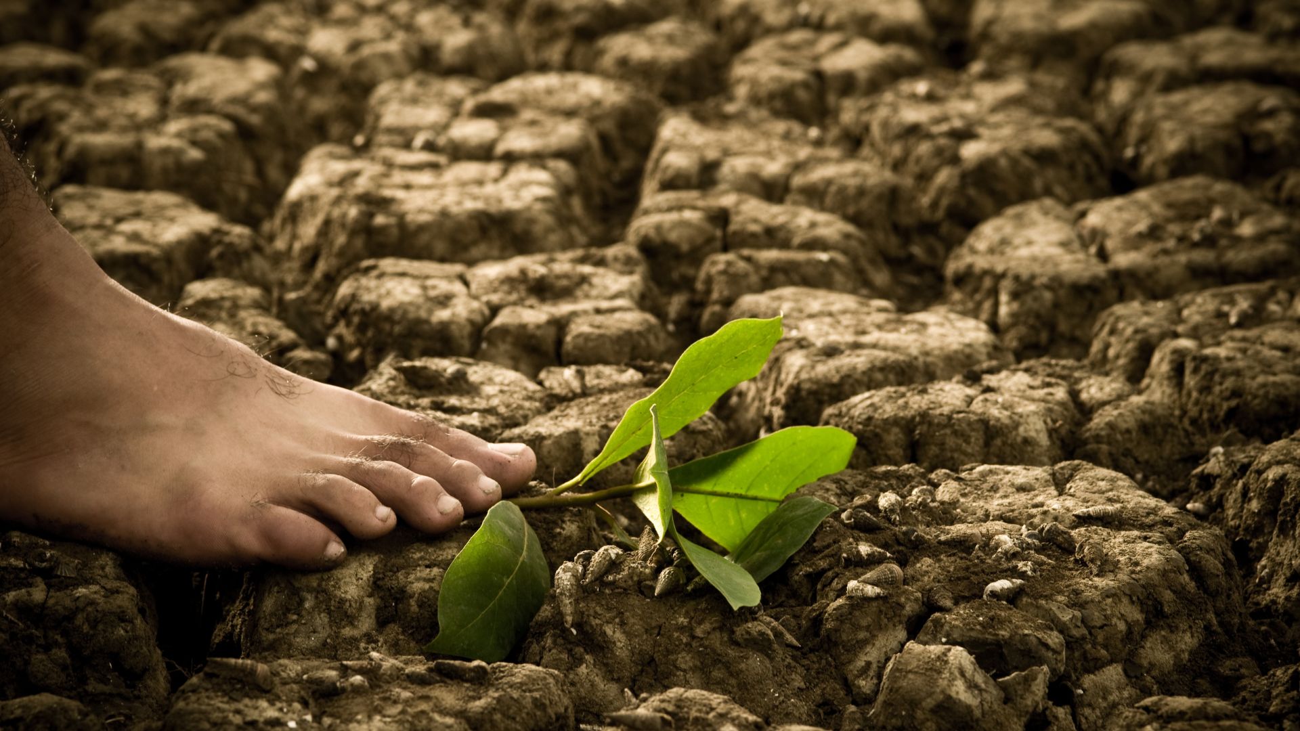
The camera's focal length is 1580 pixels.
> Camera-wise, the surface at column 598, row 343 or the young plant sprout at pixel column 663, row 497, which is closer?
The young plant sprout at pixel column 663, row 497
> is the surface at column 464, row 294 more distant from the lens than the green leaf at pixel column 692, row 386
Yep
> distance from the green leaf at pixel column 692, row 386 to the young plant sprout at pixel column 663, row 497?
50 mm
> Determine the distance from the surface at column 598, row 343 to the surface at column 622, row 618.
190 mm
